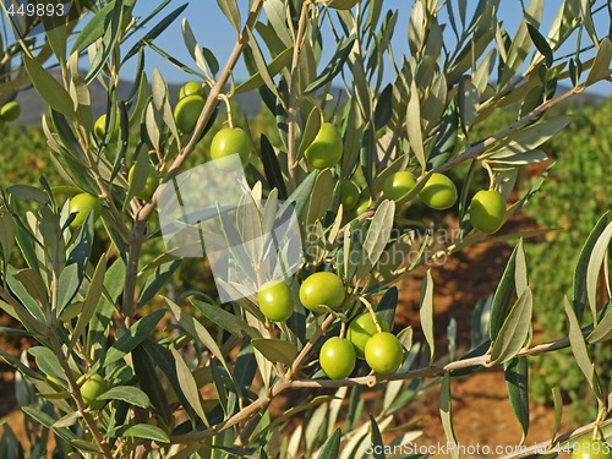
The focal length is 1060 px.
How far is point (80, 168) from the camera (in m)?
0.577
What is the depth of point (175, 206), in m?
0.567
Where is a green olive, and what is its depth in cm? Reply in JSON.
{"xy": [322, 291], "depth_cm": 48.0}
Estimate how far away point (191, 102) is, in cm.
56.6
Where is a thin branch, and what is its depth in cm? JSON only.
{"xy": [425, 370], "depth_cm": 52.1}
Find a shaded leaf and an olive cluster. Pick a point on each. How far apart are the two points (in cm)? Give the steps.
Shaded leaf: at (427, 313), depth ≈ 51.6 cm
Olive cluster: at (358, 329), depth ≈ 51.3 cm
Gap in the image plane ≈ 3.5 cm
Depth gap = 51.6 − 51.3 = 0.3 cm
Distance = √(gap in the image plane² + depth gap²) = √(3.5² + 0.3²) = 3.5 cm
